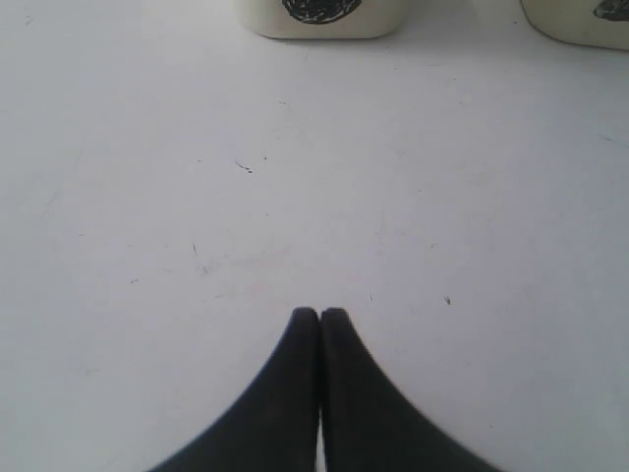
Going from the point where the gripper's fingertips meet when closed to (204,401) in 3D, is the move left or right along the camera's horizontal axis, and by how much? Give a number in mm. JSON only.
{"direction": "left", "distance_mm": 48}

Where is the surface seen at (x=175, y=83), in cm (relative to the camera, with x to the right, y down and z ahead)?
(-10.5, -10.0, 37.1)

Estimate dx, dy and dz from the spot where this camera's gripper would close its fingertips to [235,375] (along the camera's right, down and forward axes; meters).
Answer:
(-0.036, 0.040, 0.098)

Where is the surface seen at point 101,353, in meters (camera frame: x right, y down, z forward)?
(-0.095, 0.063, 0.221)

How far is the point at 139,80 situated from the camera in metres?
0.371

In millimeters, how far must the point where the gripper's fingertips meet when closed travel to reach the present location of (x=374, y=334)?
124

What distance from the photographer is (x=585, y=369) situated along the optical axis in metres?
0.233

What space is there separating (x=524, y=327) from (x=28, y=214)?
27.3 centimetres

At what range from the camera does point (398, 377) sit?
0.223m

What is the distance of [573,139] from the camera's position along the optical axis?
14.21 inches

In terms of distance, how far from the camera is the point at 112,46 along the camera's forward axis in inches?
15.75

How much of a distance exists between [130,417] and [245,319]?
64 millimetres

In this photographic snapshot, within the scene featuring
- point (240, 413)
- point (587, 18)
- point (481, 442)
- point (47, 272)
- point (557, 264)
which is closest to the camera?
point (240, 413)

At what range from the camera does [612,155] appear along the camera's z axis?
351mm

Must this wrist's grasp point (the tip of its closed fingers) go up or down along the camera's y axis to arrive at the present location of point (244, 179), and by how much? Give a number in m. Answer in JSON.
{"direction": "up", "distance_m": 0.054}

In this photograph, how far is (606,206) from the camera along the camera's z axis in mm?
313

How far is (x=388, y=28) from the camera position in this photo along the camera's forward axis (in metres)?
0.431

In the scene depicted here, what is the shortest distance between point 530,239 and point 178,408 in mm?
214

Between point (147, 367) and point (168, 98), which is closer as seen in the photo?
point (147, 367)

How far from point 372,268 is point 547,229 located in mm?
116

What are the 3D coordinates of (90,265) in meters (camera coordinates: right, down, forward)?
(-0.115, 0.027, 0.252)

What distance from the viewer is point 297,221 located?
0.931 ft

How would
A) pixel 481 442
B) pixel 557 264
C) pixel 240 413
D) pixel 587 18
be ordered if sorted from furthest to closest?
pixel 587 18 > pixel 557 264 > pixel 481 442 > pixel 240 413

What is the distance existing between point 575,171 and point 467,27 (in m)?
0.206

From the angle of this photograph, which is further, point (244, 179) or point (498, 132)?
point (498, 132)

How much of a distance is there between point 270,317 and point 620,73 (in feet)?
1.290

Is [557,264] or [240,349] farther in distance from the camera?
[557,264]
